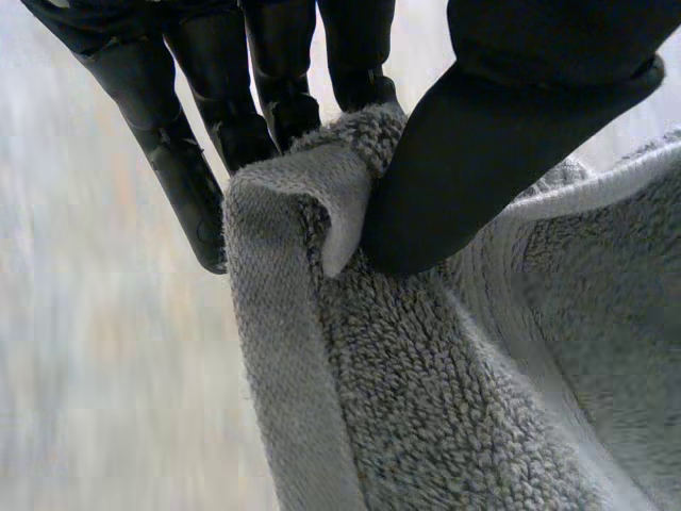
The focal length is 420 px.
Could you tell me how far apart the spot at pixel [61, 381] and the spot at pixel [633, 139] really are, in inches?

37.8 in

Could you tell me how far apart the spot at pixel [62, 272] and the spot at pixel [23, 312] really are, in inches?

2.4 in

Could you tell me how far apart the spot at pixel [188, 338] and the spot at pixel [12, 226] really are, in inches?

9.9 in

